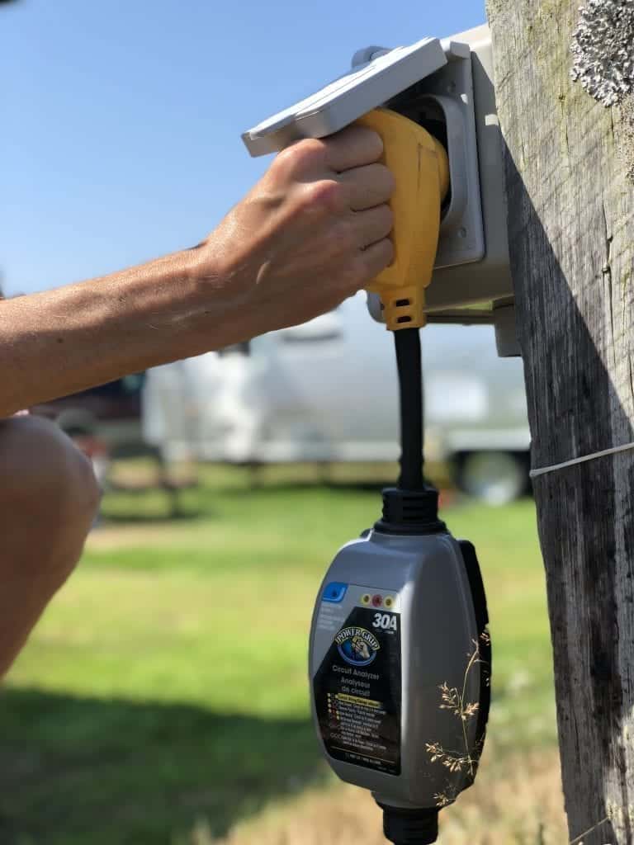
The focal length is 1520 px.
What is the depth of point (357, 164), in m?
0.734
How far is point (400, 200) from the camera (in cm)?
74.8
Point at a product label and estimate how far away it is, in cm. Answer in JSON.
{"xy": [361, 687], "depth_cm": 75.1}
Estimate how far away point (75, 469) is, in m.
1.022
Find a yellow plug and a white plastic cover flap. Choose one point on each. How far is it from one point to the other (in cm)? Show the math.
Yellow plug: pixel (409, 214), depth: about 74.9 cm
White plastic cover flap: pixel (348, 97), depth: about 72.7 cm
Difference in the image plane: about 6.1 cm
Depth difference = 74.9 - 72.7 = 2.2 cm
Total distance = sqrt(difference in the image plane^2 + depth difference^2) = sqrt(6.1^2 + 2.2^2) = 6.5 cm
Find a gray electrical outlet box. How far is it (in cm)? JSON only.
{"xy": [470, 152], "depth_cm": 77.9}
